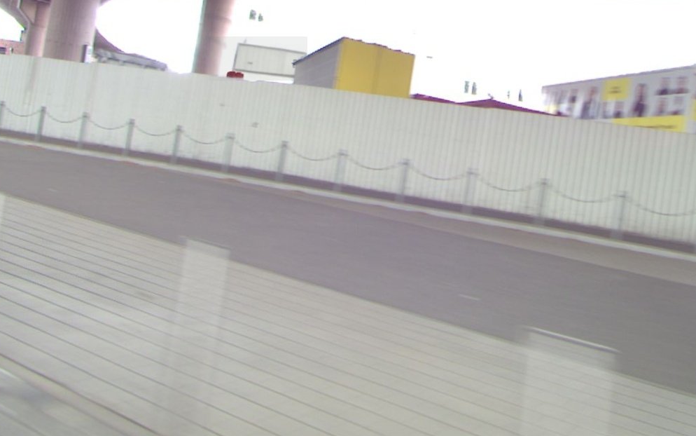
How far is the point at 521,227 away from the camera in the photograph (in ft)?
43.0

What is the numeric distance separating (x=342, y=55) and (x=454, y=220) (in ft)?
32.6

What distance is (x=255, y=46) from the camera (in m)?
75.4

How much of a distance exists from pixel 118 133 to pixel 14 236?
15820mm

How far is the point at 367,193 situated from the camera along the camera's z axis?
17.5 m

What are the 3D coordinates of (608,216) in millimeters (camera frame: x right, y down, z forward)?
(6353, -26, 16239)

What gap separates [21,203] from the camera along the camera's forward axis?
1013 centimetres

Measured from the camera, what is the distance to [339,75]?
21.9 meters

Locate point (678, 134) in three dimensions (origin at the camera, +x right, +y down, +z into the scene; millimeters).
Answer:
(7868, -1877, 15466)

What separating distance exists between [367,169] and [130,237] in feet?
36.1

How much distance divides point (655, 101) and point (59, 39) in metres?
27.5

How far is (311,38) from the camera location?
73.9 metres

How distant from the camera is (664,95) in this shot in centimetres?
1732

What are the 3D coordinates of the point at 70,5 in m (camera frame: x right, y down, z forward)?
(-12.78, -9.63, 33.87)

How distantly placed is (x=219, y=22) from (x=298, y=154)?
24286 mm

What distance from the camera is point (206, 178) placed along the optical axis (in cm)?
1620

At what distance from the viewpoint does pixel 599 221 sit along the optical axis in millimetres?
16347
